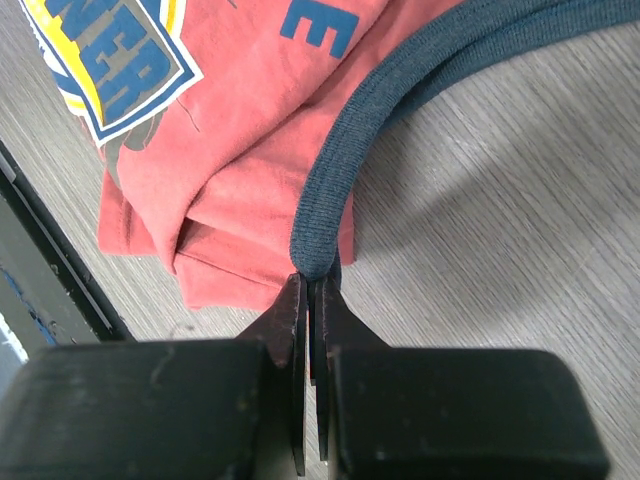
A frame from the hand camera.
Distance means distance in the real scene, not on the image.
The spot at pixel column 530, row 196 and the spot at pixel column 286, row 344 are 13.8 cm apart.
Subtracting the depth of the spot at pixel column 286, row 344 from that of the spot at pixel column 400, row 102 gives 9.3 cm.
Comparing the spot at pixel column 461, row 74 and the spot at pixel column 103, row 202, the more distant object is the spot at pixel column 103, row 202.
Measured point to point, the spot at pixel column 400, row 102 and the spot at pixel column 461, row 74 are 2.7 cm apart.
